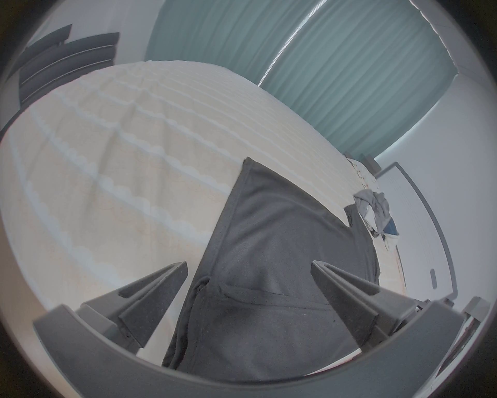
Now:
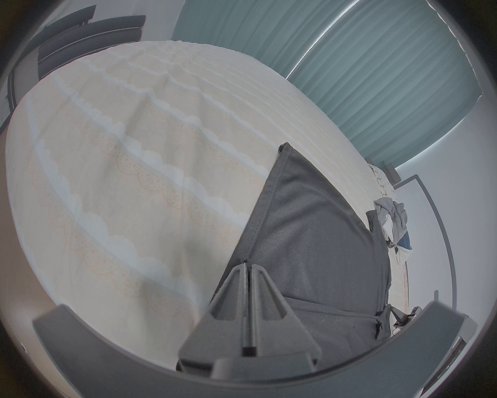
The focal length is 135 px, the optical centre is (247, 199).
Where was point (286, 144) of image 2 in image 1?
[248, 158]
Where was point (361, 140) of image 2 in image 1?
[339, 136]
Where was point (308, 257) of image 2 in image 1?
[275, 263]
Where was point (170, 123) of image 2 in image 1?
[137, 156]
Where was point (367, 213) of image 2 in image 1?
[345, 208]
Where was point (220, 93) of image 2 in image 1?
[185, 115]
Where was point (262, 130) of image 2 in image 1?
[226, 147]
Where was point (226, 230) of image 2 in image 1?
[190, 248]
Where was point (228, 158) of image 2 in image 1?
[190, 182]
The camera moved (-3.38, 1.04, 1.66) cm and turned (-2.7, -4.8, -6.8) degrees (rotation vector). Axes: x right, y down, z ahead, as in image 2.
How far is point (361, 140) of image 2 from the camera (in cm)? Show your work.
Same point in image 1: (339, 136)
Lens distortion: too large to triangulate
Estimated depth ≈ 119.4 cm
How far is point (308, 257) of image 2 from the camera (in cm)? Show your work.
Same point in image 1: (275, 263)
Lens distortion: too large to triangulate
Estimated depth ≈ 14.8 cm
